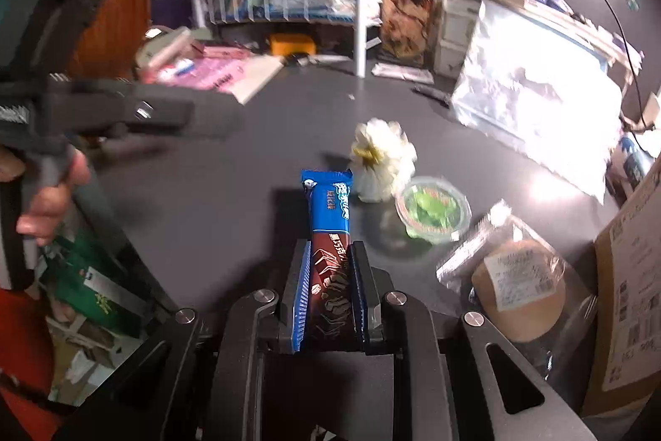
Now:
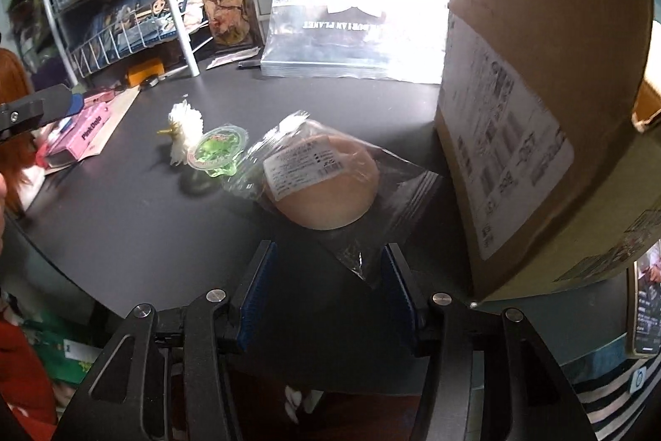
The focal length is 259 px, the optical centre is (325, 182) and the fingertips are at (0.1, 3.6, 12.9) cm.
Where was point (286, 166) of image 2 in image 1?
[510, 273]
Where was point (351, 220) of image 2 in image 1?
[539, 336]
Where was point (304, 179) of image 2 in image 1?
[525, 293]
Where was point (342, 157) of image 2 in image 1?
[552, 275]
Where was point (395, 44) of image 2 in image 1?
[572, 139]
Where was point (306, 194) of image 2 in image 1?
[522, 309]
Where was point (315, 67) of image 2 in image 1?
[502, 131]
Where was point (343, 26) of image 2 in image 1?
[535, 99]
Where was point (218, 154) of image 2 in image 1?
[436, 221]
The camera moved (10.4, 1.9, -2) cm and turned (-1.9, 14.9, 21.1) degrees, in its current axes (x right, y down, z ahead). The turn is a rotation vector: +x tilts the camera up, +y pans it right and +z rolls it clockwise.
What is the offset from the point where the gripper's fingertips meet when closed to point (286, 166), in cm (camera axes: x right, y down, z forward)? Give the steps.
Match in image 1: (510, 273)
Lens distortion: too large to triangulate
Depth by eye ≈ 15.6 cm
Right of the camera = (x − centre x) × depth / focal length = (286 − 325) × 15.6 / 259 = -2.3 cm
Down from the camera = (y − centre y) × depth / focal length = (166 − 182) × 15.6 / 259 = -1.0 cm
From the fingertips = (right, down, depth) − fingertips = (-2.3, -1.0, 15.6) − (0.1, 3.6, 12.9) = (-2.4, -4.6, 2.7) cm
If I closed now, would that point be between the fingertips? no
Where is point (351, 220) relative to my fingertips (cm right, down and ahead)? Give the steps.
Match in image 1: (539, 336)
Lens distortion: too large to triangulate
Depth by eye ≈ 14.1 cm
Right of the camera = (x − centre x) × depth / focal length = (351 − 325) × 14.1 / 259 = 1.4 cm
Down from the camera = (y − centre y) × depth / focal length = (220 − 182) × 14.1 / 259 = 2.1 cm
From the fingertips = (right, down, depth) − fingertips = (1.4, 2.1, 14.1) − (0.1, 3.6, 12.9) = (1.3, -1.5, 1.2) cm
If I closed now, would that point be between the fingertips? no
